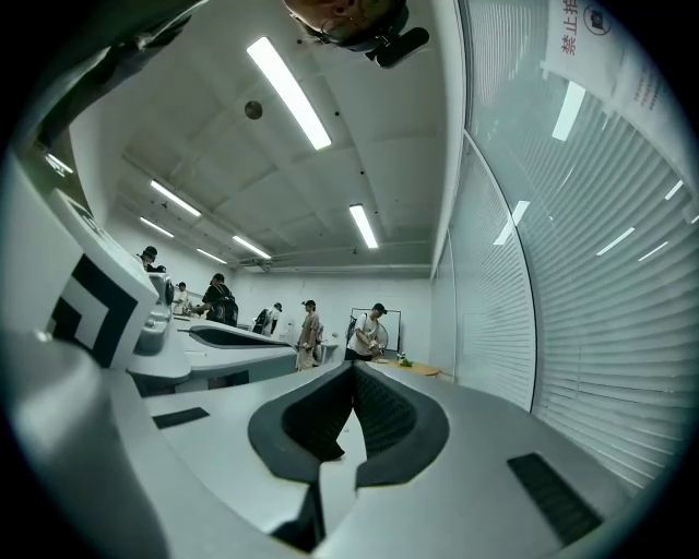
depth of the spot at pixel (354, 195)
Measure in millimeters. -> Around 3091 mm.
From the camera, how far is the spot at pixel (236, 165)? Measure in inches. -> About 93.8 in from the camera.
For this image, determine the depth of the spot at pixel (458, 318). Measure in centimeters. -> Approximately 137.0 cm.
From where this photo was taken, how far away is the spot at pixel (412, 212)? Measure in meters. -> 3.150 m from the camera.
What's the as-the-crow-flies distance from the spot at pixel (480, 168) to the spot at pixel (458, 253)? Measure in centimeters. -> That's roughly 83.4 cm.
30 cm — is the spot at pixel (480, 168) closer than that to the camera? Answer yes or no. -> no
